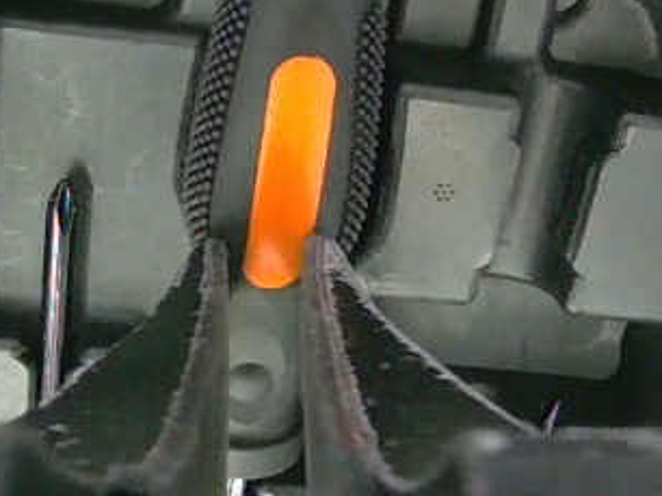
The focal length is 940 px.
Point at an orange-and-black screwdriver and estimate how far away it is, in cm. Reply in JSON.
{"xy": [290, 85], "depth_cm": 14.0}
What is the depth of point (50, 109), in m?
0.149
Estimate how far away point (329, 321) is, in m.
0.107
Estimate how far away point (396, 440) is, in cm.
7.4
